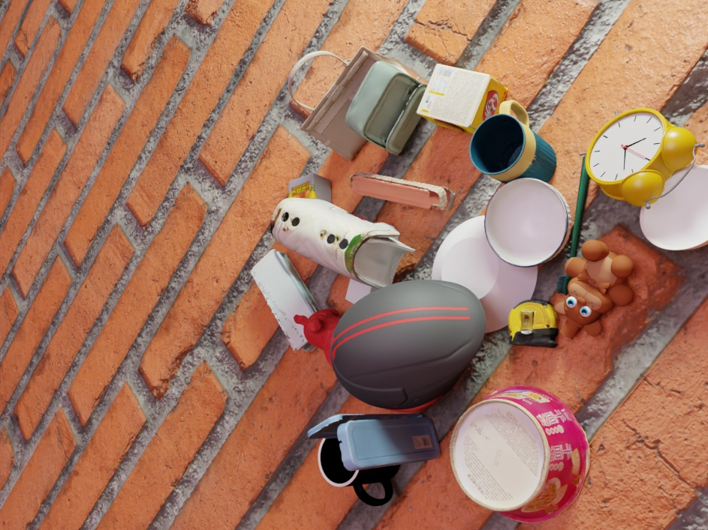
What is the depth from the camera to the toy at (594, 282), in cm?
86.9
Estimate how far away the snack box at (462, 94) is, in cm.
104.1
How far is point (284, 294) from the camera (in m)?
1.18
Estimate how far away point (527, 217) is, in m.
0.90
